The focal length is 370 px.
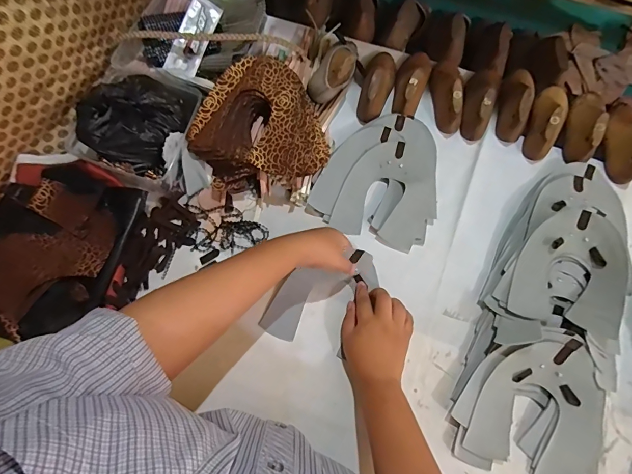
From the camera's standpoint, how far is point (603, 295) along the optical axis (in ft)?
1.633

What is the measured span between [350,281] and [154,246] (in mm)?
287

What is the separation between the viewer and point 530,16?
984 mm

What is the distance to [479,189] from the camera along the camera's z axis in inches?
23.03

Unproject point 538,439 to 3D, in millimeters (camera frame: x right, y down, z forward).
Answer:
(271, 249, 458)

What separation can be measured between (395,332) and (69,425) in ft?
1.212

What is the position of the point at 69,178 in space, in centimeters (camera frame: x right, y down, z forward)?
(-37.2, -8.7, 53.9)

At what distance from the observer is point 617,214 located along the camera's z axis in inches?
22.08

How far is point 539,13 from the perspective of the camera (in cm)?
97.8

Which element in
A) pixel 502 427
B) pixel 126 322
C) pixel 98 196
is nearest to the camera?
pixel 126 322

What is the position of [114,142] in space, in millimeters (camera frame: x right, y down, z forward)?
(-276, -129, 495)

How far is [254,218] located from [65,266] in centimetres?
26.4

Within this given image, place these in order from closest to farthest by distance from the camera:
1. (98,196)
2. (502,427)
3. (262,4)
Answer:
(502,427) < (98,196) < (262,4)

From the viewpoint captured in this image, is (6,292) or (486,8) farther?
(486,8)

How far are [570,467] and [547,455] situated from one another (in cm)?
2.9

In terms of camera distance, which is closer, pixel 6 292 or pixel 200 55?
pixel 6 292

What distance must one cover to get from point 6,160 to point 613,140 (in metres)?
0.928

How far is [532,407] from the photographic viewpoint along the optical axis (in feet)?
1.565

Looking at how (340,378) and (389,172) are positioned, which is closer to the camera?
(340,378)

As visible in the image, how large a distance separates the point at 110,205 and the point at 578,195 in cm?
69.7

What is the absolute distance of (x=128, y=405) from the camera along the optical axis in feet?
0.682

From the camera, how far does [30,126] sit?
0.551 metres

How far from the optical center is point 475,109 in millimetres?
598
